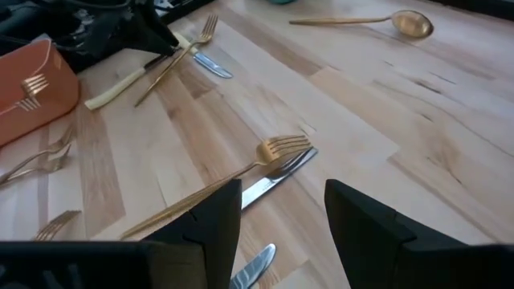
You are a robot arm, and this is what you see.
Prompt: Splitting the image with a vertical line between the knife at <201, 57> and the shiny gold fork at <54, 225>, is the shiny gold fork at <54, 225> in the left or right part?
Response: left

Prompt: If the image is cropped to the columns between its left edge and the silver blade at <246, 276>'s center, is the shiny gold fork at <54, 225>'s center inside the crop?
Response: yes

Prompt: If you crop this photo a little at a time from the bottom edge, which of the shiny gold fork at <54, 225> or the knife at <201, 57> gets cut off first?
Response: the shiny gold fork

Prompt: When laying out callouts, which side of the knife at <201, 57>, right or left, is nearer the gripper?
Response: right

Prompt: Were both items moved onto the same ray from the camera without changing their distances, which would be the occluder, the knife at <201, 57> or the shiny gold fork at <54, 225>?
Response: the shiny gold fork

